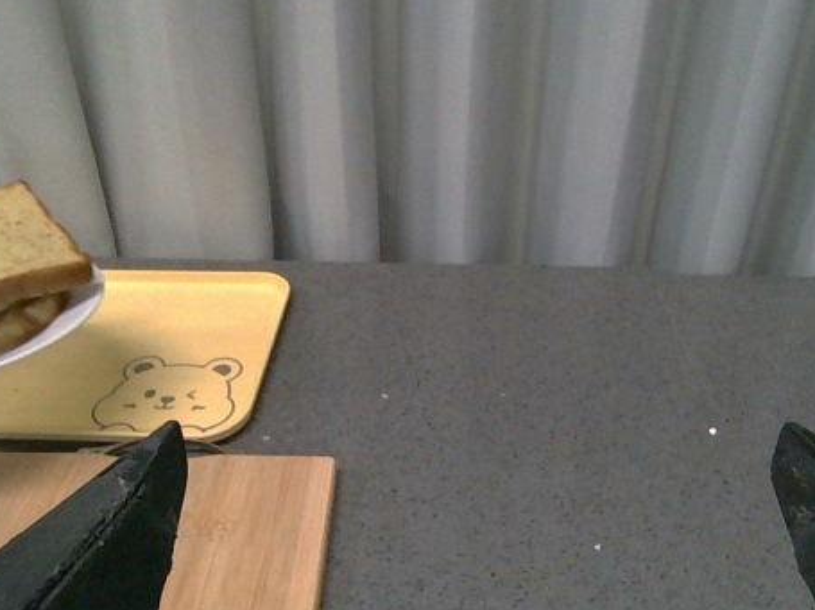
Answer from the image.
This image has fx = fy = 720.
Operator: how much distance between gripper fingers and the plate located at x=85, y=297
Use millimeters.
Robot: ~420 mm
